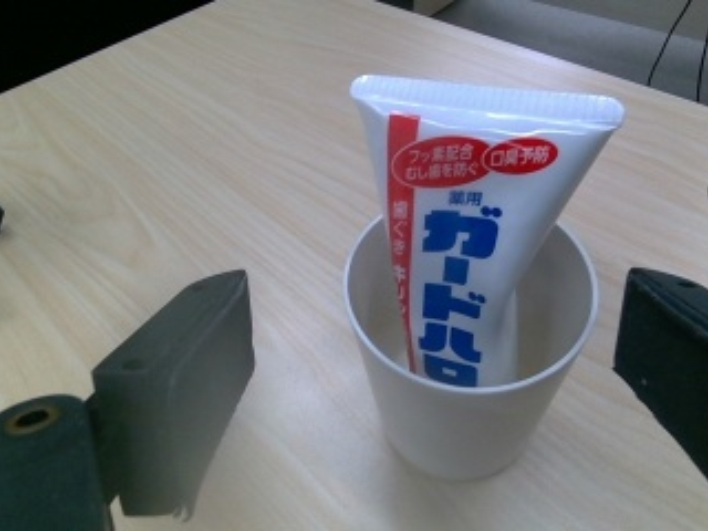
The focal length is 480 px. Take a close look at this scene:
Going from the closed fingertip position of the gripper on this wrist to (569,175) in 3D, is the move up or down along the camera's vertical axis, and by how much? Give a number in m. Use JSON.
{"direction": "up", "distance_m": 0.029}

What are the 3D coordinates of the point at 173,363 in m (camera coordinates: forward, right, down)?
(0.069, -0.025, 0.014)

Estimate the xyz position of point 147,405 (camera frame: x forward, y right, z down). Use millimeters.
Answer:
(66, -27, 19)

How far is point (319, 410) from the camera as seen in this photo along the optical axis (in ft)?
0.736

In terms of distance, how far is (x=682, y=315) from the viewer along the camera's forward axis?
0.074m

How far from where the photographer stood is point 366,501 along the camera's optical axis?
0.645ft

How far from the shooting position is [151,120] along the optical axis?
40.3 centimetres

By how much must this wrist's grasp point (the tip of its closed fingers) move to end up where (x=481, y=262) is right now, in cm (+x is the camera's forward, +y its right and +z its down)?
(0.7, 1.4, -0.9)

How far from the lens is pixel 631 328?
0.287 ft

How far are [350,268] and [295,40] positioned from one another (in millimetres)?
386

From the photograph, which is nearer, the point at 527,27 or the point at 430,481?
the point at 430,481

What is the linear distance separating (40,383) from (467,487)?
0.711 feet

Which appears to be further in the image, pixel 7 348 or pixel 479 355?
pixel 7 348

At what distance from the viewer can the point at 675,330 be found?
7.5cm

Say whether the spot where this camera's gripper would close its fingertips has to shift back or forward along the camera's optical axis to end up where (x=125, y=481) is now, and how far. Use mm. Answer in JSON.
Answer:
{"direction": "back", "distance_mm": 42}

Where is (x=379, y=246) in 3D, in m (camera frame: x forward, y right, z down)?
(0.164, 0.009, -0.006)

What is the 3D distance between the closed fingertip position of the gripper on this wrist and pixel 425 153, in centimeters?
3.5

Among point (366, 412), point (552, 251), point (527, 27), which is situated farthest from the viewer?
point (527, 27)

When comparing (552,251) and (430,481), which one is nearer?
(552,251)

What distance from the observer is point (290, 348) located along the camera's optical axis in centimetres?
24.8

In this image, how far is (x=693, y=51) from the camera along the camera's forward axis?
1.185m

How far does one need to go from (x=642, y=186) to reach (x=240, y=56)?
0.365 meters

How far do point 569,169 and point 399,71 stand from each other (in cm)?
33.7

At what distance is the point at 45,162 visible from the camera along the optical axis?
383mm

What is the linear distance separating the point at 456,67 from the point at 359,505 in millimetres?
348

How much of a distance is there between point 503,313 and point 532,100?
54 mm

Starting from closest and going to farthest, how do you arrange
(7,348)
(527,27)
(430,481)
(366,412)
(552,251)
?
(552,251) < (430,481) < (366,412) < (7,348) < (527,27)
